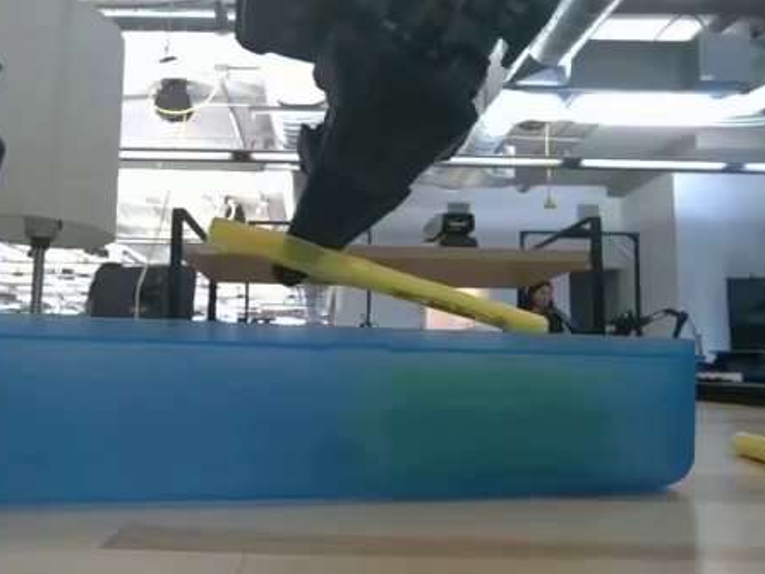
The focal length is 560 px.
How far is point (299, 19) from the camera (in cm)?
23.8
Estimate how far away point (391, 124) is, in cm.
20.2
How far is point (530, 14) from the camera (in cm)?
15.3
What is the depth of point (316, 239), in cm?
19.9
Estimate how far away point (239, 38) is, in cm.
25.3
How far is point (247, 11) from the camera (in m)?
0.24
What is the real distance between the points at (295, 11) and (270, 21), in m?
0.01
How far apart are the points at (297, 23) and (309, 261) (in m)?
0.10
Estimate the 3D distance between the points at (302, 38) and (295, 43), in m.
0.005
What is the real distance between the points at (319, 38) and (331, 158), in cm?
8.4
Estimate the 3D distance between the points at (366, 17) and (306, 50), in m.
0.05
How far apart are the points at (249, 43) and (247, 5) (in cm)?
2.3
